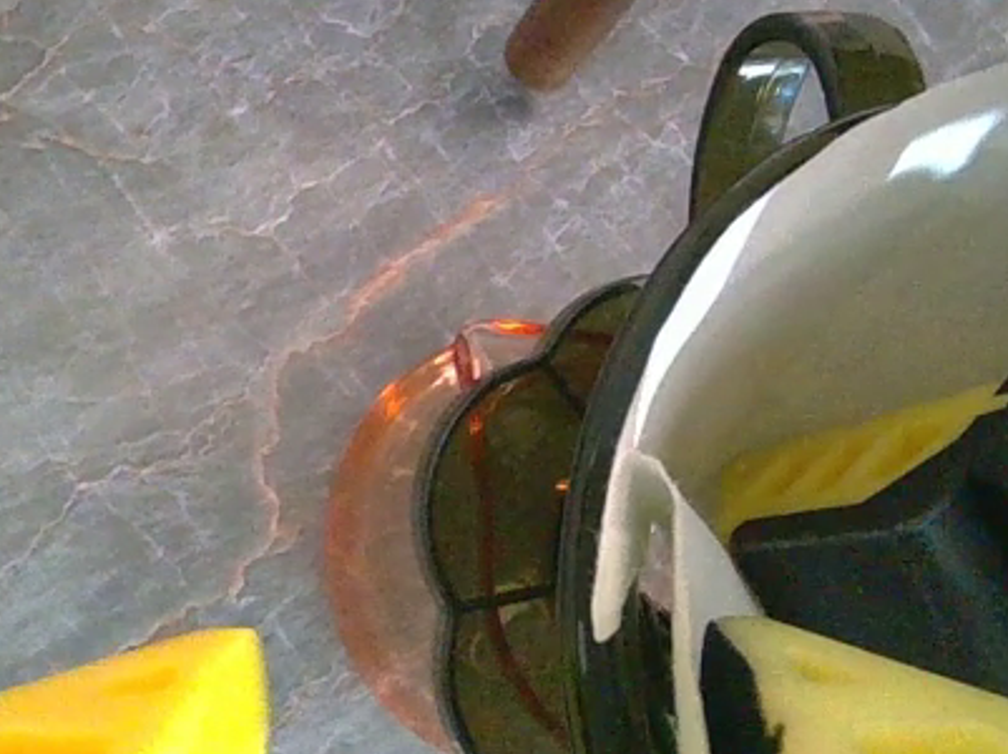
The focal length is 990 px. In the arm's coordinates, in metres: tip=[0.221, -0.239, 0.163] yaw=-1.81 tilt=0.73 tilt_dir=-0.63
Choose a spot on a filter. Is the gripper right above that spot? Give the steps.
Filter: pixel (961, 255)
Where the gripper would land: (288, 582)
Error right in the picture ≈ 0.052 m
Error up in the picture ≈ 0.041 m
Picture right, in the arm's axes = (cos(yaw), sin(yaw)) = (cos(-1.81), sin(-1.81)) = (-0.237, -0.972)
Picture up, in the arm's axes = (-sin(yaw), cos(yaw)) = (0.972, -0.237)
Move = error right × picture right + error up × picture up = 0.052 × (-0.237, -0.972) + 0.041 × (0.972, -0.237) = (0.028, -0.060) m
Goal = tip + move = (0.221, -0.239) + (0.028, -0.060) = (0.249, -0.299) m
Distance to move = √(0.028² + (-0.060)²) = 0.066 m
Lined up (within 0.02 m)? 0.066 ≥ 0.02, so no
